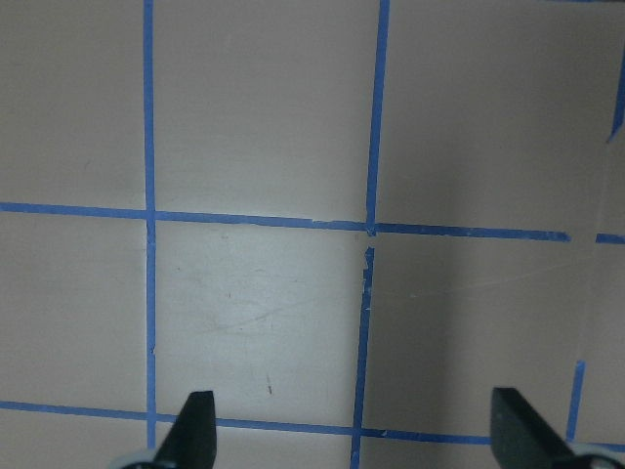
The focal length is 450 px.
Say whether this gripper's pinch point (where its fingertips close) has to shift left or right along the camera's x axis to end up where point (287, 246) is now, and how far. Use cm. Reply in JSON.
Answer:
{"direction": "left", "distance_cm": 4.2}

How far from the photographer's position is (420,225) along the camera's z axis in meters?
0.482

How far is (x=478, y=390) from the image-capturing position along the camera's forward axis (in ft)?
1.666

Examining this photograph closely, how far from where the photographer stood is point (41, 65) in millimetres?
474

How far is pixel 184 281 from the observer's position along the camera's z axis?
504 millimetres

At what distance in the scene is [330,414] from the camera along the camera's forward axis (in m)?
0.521

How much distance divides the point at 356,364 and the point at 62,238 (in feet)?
1.170

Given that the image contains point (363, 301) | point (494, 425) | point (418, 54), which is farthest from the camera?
point (363, 301)

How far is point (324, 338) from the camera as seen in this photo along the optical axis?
507 mm

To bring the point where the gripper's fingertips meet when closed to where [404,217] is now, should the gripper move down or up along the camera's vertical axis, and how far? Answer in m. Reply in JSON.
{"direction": "up", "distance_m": 0.078}

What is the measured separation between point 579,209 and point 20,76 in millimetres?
603

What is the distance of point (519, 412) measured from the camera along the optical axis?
12.6 centimetres

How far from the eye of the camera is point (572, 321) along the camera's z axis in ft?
1.610

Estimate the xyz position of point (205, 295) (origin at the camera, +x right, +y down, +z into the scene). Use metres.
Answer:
(-0.122, 0.066, 0.506)

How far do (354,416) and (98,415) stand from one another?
30.2cm

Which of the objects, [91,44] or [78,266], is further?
[78,266]

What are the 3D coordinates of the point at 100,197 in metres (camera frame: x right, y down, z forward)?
(-0.234, -0.042, 0.493)

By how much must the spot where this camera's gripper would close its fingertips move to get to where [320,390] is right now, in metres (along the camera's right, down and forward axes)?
(-0.006, 0.118, 0.356)

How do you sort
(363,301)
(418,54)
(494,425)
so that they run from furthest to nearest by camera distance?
(363,301), (418,54), (494,425)

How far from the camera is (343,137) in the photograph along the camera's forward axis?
1.548ft

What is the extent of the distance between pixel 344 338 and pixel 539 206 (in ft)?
0.823

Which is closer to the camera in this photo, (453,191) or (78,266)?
(453,191)

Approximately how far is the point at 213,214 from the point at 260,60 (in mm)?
168

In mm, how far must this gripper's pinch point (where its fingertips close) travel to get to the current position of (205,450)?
52

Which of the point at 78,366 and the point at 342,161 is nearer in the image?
the point at 342,161

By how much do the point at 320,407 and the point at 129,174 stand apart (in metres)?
0.337

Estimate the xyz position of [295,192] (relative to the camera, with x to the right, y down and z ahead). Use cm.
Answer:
(-2.1, -4.6, 48.3)
